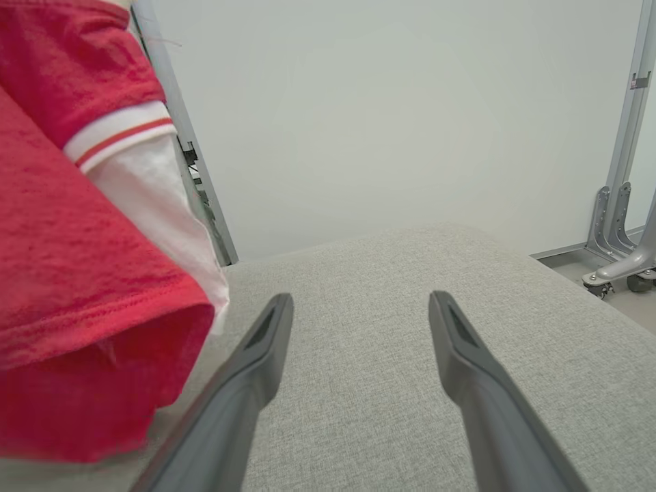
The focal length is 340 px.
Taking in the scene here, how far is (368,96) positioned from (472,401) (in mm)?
696

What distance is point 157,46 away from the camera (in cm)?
60.5

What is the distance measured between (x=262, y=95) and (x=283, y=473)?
63.0cm

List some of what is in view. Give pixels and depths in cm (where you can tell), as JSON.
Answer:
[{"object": "garment", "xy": [35, 272]}, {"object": "stand", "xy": [630, 267], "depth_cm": 75.3}]

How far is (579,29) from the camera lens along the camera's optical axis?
0.679m

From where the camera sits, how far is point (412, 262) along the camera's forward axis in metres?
0.388

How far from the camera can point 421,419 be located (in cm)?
20.1

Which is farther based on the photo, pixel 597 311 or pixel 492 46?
pixel 492 46

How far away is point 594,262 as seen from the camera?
0.893m

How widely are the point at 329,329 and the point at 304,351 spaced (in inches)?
1.29

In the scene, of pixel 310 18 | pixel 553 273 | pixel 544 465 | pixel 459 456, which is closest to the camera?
pixel 544 465

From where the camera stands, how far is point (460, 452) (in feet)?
0.584

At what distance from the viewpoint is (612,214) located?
84.9 centimetres

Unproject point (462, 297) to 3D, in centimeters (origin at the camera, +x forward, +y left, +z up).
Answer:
(30.8, -12.6, -4.9)

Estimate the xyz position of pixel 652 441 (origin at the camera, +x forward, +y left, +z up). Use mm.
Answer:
(164, -185, -111)

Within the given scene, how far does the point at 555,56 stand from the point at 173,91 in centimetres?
76.1

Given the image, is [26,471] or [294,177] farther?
[294,177]

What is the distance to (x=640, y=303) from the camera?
757 mm
